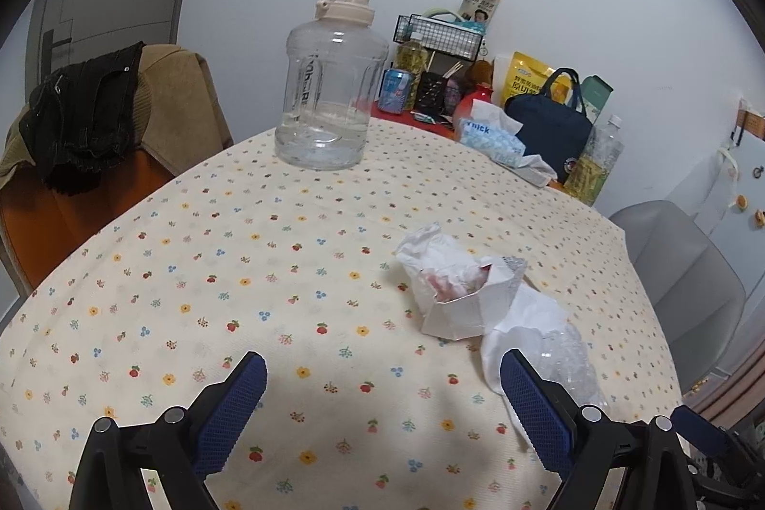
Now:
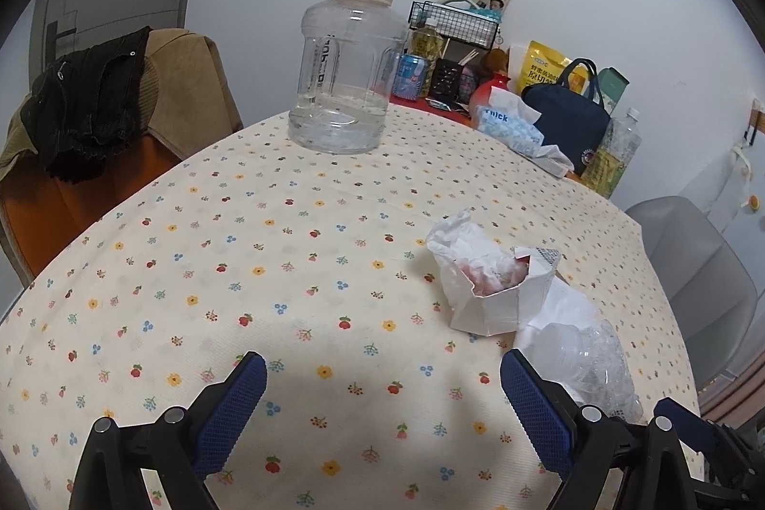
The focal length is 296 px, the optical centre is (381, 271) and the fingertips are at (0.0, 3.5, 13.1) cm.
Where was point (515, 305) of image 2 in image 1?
[476, 310]
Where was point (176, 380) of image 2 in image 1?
[171, 379]
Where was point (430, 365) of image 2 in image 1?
[401, 367]
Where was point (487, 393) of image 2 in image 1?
[456, 393]
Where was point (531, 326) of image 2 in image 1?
[498, 330]
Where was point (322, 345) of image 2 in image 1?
[302, 348]
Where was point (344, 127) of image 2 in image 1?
[327, 144]
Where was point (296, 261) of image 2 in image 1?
[279, 272]
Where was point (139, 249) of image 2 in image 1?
[135, 261]
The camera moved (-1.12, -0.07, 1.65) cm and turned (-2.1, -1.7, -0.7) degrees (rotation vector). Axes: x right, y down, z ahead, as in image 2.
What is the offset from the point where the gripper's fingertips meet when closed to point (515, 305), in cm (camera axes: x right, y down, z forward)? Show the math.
Match in image 1: (476, 310)
Lens distortion: too large to triangulate
Estimated depth ≈ 14.4 cm
Right of the camera ≈ 7.0 cm
Down from the camera ≈ 1.8 cm
From the fingertips = (right, down, depth) − fingertips = (7.0, 1.8, 14.4) − (0.0, 3.5, 13.1) = (7.0, -1.7, 1.3) cm
Is that point where the fingertips would close? no
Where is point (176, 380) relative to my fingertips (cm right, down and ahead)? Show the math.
Match in image 1: (171, 379)
Lens distortion: too large to triangulate
Estimated depth ≈ 11.6 cm
Right of the camera ≈ -10.4 cm
Down from the camera ≈ 5.5 cm
From the fingertips = (right, down, depth) − fingertips = (-10.4, 5.5, 11.6) − (0.0, 3.5, 13.1) = (-10.4, 2.0, -1.5) cm
Is that point where the fingertips would close? no
